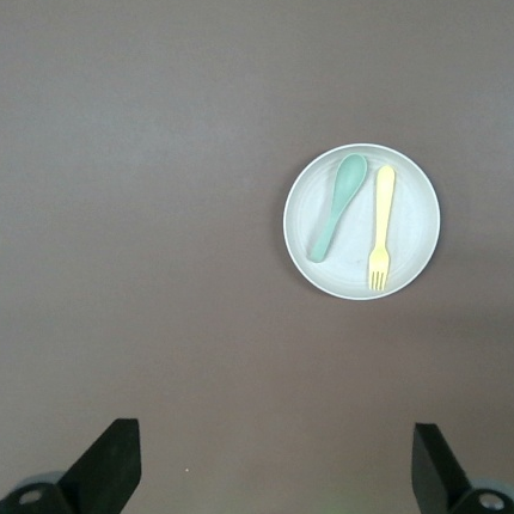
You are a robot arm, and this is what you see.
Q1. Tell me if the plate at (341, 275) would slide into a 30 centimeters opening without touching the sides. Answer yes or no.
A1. Yes.

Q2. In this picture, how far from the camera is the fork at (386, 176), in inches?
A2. Depth: 23.3 inches.

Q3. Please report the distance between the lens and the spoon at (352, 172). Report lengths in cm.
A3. Maybe 58.6 centimeters.

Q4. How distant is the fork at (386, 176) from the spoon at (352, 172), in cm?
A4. It's about 4.5 centimeters.

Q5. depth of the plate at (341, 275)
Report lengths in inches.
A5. Looks like 24.4 inches.

